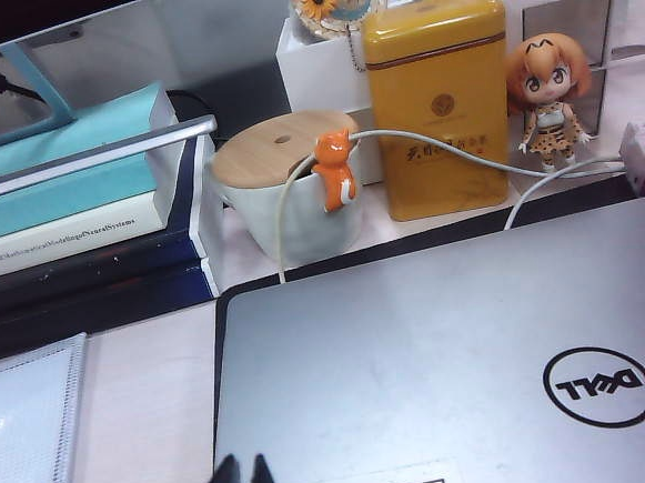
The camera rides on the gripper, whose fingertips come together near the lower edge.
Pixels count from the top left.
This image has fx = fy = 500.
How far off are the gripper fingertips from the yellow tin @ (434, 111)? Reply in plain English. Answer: Roughly 28.1 centimetres.
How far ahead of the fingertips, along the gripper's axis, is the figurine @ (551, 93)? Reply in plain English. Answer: Still 28.1 centimetres.
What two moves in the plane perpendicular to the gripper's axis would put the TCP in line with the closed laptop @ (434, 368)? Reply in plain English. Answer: To center the closed laptop @ (434, 368) on the tool axis, the gripper moves 6.9 centimetres to the right and 7.8 centimetres down.
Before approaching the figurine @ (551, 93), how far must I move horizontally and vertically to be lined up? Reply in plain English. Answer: 16.9 centimetres to the right and 0.4 centimetres up, then it's aligned.
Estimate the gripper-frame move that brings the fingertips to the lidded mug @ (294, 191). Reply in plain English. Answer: The fingertips will meet the lidded mug @ (294, 191) after a gripper-frame move of 0.3 centimetres to the right, 4.2 centimetres down and 22.7 centimetres forward.
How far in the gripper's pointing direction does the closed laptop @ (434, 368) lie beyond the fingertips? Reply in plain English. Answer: Approximately 11.1 centimetres.
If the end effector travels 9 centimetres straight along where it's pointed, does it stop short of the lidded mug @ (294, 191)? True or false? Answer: true
